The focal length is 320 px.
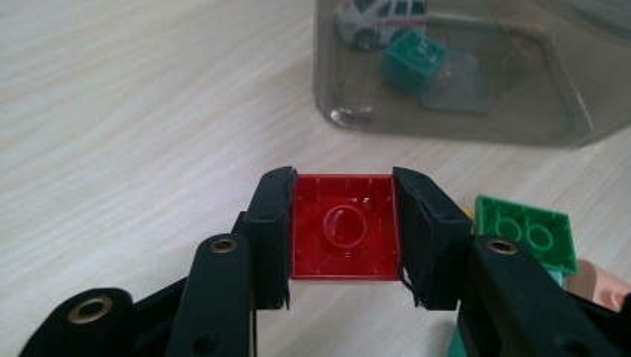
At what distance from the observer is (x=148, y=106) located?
207 millimetres

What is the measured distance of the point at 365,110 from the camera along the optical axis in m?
0.216

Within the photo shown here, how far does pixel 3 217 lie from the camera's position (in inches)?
6.64

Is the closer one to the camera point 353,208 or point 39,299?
point 353,208

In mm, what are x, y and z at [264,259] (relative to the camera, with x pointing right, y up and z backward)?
(-12, -19, -78)

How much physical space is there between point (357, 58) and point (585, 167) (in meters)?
0.171

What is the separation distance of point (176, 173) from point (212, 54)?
0.318 ft

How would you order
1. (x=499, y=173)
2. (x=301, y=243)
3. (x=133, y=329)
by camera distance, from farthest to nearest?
(x=499, y=173)
(x=301, y=243)
(x=133, y=329)

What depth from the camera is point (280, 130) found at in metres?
0.207

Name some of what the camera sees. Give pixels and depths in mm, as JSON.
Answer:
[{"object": "glossy plastic red brick", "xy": [343, 226], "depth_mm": 100}]

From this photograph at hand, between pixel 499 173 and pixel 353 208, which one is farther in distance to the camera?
pixel 499 173

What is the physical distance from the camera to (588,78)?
0.830 feet

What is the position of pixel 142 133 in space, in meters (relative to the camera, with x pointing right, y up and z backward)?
(-0.107, 0.028, -0.198)

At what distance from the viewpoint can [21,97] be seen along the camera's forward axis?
202 mm

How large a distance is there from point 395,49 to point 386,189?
0.138m

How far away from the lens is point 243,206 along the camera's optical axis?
0.182 m

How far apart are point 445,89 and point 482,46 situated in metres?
0.064

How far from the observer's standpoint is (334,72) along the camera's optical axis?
0.756 feet
